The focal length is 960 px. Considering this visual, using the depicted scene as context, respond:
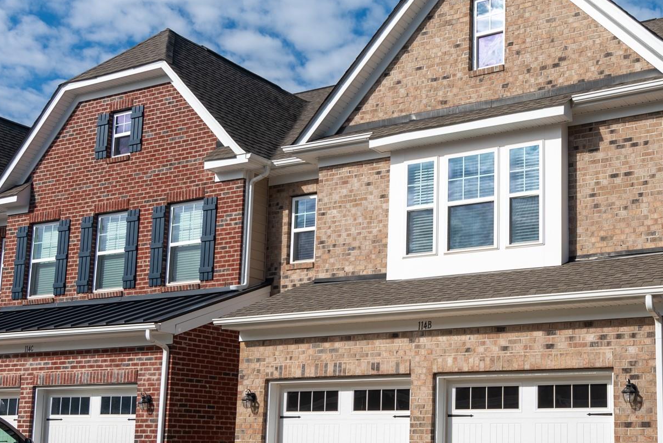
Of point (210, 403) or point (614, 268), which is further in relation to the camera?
point (210, 403)

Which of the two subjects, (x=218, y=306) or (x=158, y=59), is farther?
(x=158, y=59)

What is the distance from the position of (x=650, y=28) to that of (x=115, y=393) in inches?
452

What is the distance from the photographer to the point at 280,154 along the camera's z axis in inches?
768

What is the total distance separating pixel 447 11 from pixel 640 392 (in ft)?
26.6

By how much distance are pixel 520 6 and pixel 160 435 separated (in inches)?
378

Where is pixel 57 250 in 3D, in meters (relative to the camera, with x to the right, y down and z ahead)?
(-6.11, 0.66, 22.05)

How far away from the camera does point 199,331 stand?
1757 centimetres

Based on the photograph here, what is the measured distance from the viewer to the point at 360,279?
56.2 ft

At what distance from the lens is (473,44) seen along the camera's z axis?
16945 mm

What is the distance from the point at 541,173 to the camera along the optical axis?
15277 millimetres

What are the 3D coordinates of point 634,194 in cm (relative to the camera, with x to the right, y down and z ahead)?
(464, -42, 1451)

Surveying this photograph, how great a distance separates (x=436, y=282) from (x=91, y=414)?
24.3 ft

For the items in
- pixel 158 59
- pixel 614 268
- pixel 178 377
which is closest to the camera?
pixel 614 268

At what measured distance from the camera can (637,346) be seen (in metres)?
12.3

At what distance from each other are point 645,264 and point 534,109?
3.20 meters

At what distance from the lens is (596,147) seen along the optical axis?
15080 millimetres

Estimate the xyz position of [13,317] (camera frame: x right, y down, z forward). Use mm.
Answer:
(-6774, 2057, 21092)

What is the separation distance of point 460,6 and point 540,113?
10.3 ft

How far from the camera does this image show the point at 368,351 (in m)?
15.0

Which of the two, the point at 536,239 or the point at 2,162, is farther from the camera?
the point at 2,162

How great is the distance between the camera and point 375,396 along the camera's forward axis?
15156 millimetres

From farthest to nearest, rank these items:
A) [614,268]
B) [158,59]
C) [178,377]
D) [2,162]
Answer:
[2,162] → [158,59] → [178,377] → [614,268]
